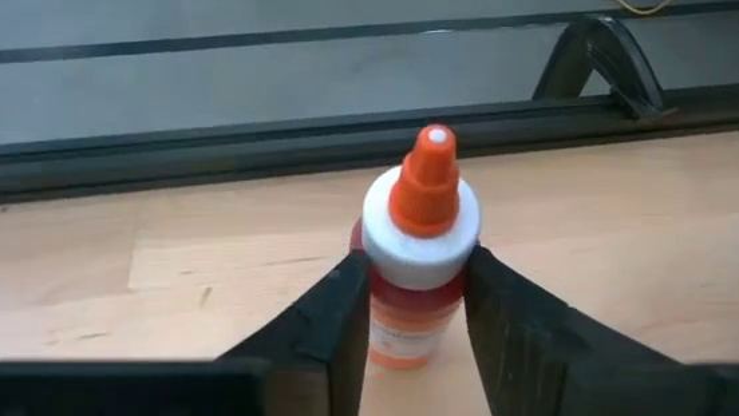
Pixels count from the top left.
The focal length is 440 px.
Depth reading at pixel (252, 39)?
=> around 1.46 m
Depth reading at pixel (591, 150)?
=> around 0.23 m
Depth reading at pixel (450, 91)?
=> around 1.37 m
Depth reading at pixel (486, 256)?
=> around 0.09 m
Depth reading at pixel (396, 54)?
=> around 1.45 m
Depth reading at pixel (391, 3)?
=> around 1.59 m
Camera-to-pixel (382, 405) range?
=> around 0.16 m
